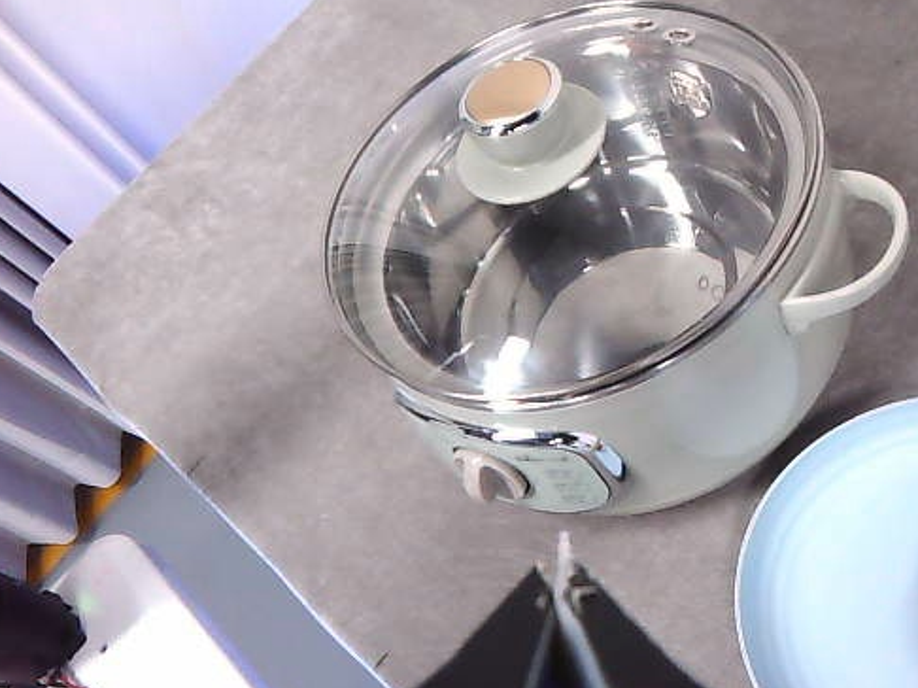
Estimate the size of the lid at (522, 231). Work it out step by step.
Actual span ≈ 24.1 cm
Edge pixels: (350, 333), (795, 70)
Span in pixels = √((795 - 350)² + (333 - 70)²) = 517 px
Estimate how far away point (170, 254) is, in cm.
70.8
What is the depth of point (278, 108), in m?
0.76
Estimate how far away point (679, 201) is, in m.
0.49
